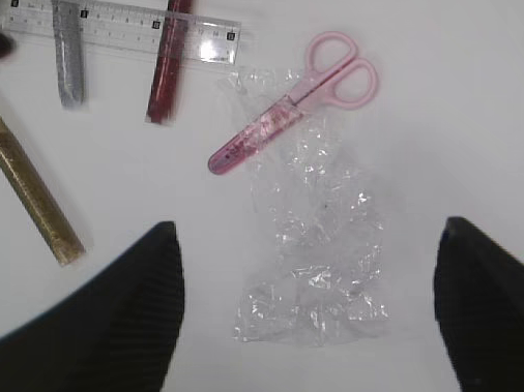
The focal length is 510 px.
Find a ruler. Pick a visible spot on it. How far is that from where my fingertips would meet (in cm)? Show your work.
Where the fingertips would meet: pixel (306, 234), depth ≈ 12.1 cm
Ruler: pixel (127, 28), depth ≈ 33.2 cm
Ahead = object depth - fingertip depth = 33.2 - 12.1 = 21.1 cm
Right of the fingertips ≈ -11.8 cm
Down from the fingertips ≈ -9.0 cm
Distance = √(ahead² + right² + down²) = √(21.1² + (-11.8)² + (-9.0)²) = 25.8 cm
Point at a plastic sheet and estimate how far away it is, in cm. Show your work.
Pixel: (316, 296)
Edges: (309, 345), (325, 114)
Size in pixels = √((325 - 309)² + (345 - 114)²) = 232 px
True size ≈ 14.3 cm
Distance from the camera = focal length × true size / size in pixels = 510 × 14.3 / 232 = 31.4 cm
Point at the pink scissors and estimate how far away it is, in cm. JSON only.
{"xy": [316, 89], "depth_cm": 32.5}
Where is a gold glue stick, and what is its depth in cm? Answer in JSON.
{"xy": [37, 201], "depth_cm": 32.9}
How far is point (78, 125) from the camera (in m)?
0.34
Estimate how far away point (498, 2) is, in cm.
31.9
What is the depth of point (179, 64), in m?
0.34
